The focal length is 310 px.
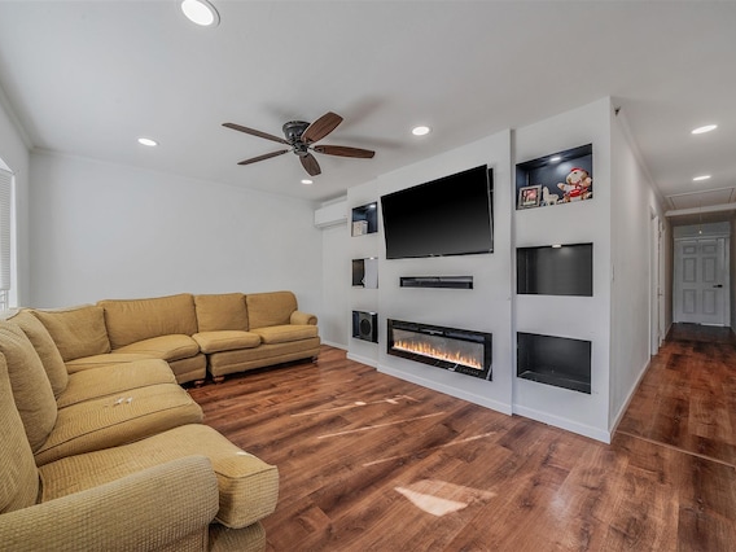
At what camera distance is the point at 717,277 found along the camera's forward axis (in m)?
7.07

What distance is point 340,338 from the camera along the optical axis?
5.23 metres

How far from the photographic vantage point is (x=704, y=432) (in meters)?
2.43

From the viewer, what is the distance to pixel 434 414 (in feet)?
8.97

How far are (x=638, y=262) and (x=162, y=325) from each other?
17.2 ft

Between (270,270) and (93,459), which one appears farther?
(270,270)

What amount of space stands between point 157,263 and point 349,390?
293cm

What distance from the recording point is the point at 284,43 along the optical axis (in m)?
1.76

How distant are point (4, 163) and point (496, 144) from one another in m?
4.09

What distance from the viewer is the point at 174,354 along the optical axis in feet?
10.3

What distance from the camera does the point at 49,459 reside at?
1.25m

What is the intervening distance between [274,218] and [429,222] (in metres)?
2.78

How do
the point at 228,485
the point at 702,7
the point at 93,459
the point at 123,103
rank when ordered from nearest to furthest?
the point at 228,485
the point at 93,459
the point at 702,7
the point at 123,103

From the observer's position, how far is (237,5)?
1.51 meters

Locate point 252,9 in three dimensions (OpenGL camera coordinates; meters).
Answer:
(-0.57, 1.31, -1.53)

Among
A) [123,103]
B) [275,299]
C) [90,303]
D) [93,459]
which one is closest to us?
[93,459]

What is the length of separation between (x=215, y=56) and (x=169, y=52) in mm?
260

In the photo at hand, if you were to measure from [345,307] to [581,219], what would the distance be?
3522 mm

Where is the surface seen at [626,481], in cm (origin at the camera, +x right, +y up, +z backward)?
(149, -119, -186)

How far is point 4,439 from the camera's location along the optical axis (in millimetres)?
866

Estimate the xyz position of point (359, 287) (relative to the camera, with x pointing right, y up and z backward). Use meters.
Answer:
(-0.13, -0.15, -4.38)

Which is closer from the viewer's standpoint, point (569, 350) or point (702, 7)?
point (702, 7)

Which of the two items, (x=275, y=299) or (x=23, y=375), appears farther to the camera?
(x=275, y=299)
